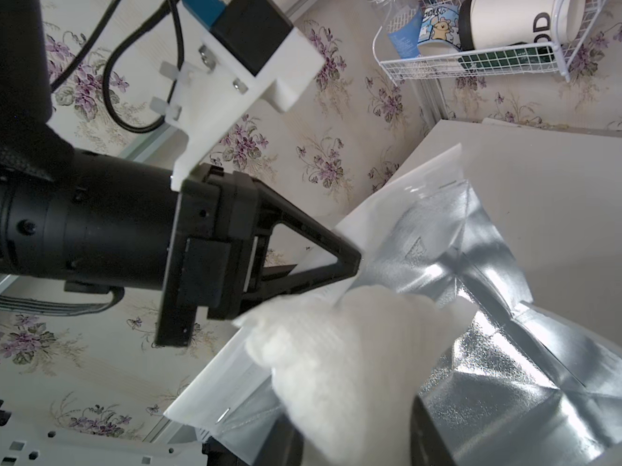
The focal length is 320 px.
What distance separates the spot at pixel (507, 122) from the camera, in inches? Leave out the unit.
25.0
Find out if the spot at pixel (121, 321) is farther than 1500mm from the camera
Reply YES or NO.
NO
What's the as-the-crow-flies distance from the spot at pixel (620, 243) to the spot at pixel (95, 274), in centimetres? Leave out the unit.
55.2
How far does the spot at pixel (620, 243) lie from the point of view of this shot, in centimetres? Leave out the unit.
37.3
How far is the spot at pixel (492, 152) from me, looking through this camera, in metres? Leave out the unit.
0.600
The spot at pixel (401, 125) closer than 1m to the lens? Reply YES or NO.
YES
